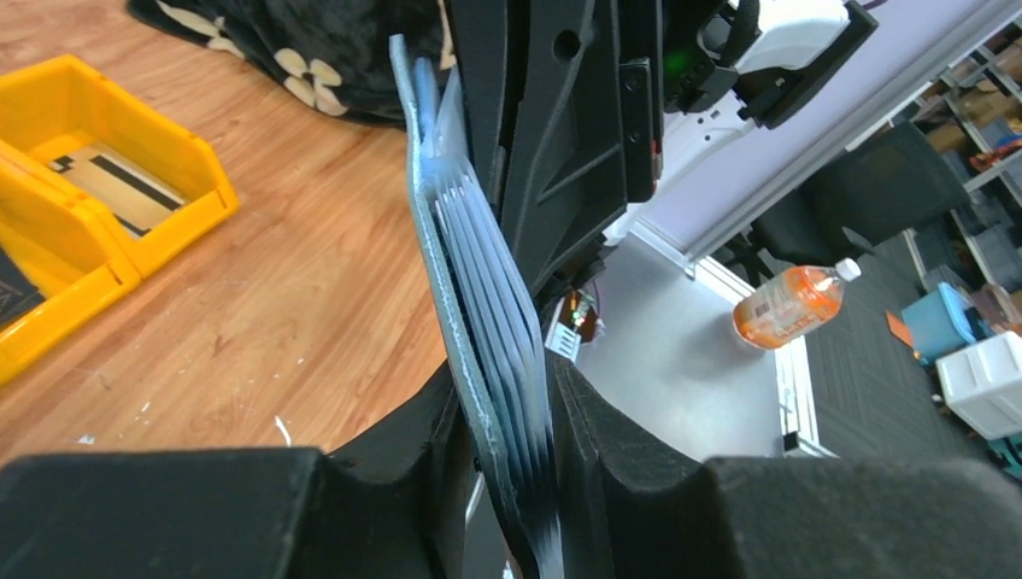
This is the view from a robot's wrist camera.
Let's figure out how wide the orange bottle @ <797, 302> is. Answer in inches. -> 4.0
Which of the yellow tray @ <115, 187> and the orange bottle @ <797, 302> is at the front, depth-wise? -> yellow tray
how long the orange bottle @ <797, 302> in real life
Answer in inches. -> 8.1
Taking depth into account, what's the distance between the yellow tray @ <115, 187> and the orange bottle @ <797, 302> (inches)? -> 34.9
